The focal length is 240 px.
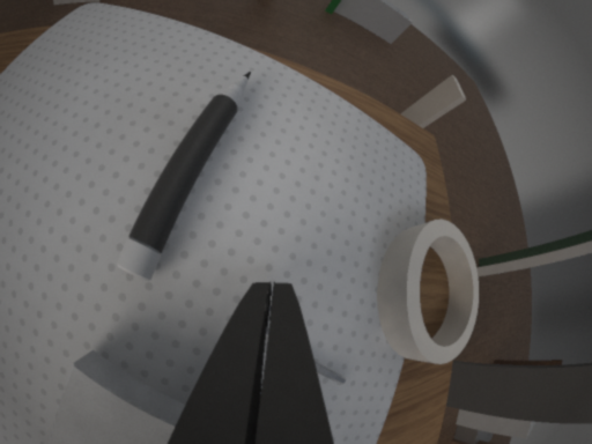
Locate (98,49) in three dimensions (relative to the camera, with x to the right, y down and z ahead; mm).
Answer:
(-137, -120, 98)

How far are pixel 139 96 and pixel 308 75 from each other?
12.3cm

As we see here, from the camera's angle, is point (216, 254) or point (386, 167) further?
point (386, 167)

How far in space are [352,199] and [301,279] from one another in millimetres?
60

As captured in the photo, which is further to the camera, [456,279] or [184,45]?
[456,279]

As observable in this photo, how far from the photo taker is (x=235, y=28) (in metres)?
1.183

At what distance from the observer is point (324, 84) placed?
0.170 meters

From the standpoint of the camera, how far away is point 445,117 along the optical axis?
206.3cm

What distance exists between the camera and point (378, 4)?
5.328 ft

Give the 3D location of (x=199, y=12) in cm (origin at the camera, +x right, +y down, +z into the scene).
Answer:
(-64.5, -140.2, 110.9)

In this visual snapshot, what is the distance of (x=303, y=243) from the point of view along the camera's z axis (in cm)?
12.7

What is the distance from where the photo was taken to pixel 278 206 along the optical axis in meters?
0.126

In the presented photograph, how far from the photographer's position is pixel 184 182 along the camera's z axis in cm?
9.4

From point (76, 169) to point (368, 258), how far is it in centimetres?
17.0

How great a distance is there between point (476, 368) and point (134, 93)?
1.434 meters

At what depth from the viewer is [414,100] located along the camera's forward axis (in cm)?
182.4

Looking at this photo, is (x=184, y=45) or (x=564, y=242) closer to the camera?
(x=184, y=45)

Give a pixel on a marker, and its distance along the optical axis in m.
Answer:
(177, 183), 0.092 m
